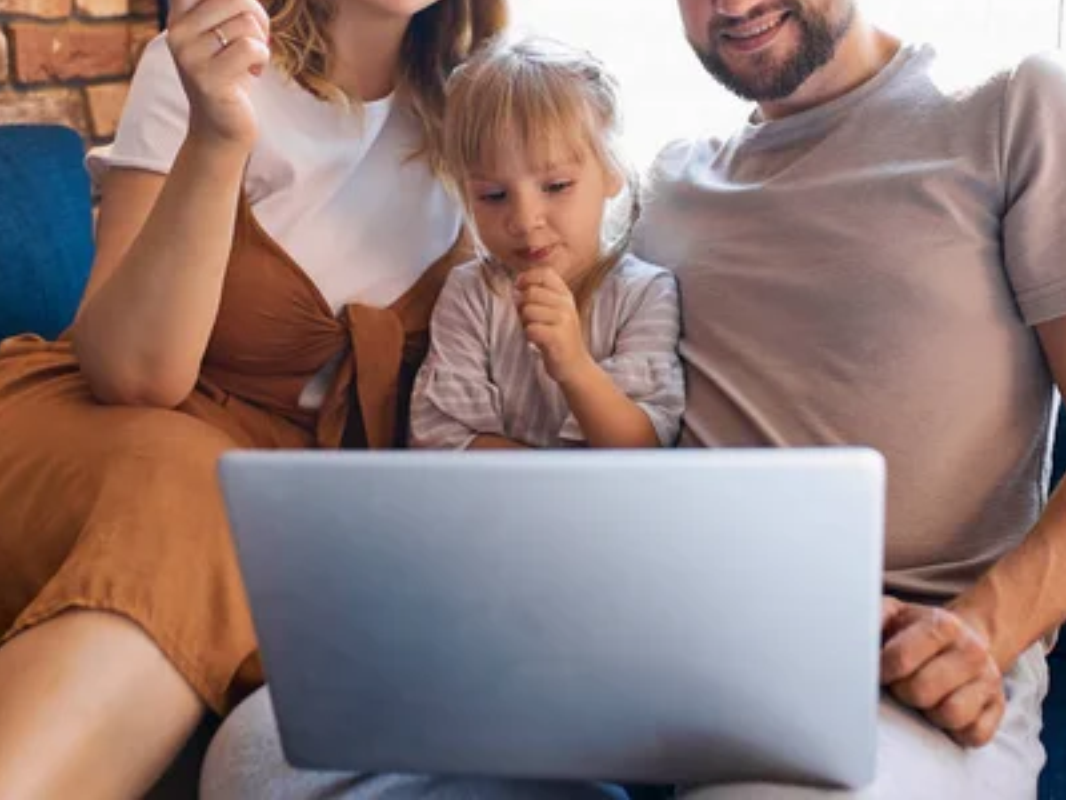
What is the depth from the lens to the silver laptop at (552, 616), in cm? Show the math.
Edges: (251, 616), (879, 616)
True span across the view ≈ 35.8 cm
Span in the image = 879 - 251 = 628 px
Focal length ≈ 1450 px
Distance from the camera = focal length × true span / span in the image = 1450 × 35.8 / 628 = 82.7 cm
